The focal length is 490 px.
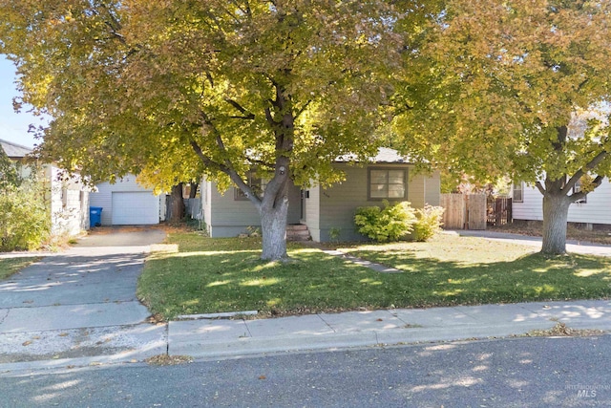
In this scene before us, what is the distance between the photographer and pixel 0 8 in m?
9.05

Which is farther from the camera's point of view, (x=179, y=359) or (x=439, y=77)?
(x=439, y=77)

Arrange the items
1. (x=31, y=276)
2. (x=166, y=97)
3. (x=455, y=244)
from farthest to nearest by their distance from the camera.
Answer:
(x=455, y=244) > (x=31, y=276) > (x=166, y=97)

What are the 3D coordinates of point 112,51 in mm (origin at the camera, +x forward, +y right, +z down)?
(9398, -3697, -2921)

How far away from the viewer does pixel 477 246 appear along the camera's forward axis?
16.4m

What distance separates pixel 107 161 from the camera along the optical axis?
9.26 m

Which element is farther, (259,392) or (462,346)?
(462,346)

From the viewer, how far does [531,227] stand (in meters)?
24.5

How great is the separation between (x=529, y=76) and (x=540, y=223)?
17.4 m

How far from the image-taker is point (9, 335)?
262 inches

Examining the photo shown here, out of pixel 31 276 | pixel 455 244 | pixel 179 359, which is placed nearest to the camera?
pixel 179 359

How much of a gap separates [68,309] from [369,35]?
6805 millimetres

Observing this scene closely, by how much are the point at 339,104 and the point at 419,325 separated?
3.85 m

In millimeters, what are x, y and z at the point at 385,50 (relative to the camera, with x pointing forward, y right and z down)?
(8383, 1360, -2622)

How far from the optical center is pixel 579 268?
450 inches

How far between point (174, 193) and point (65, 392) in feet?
88.5

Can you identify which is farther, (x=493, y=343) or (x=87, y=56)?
(x=87, y=56)

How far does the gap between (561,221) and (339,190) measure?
7597 millimetres

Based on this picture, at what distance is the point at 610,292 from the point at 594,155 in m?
4.32

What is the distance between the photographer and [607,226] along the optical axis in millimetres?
21797

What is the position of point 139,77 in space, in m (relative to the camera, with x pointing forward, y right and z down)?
(8.24, -2.78, -2.11)

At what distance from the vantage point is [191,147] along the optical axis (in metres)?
11.9

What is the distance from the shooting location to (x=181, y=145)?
36.8 ft
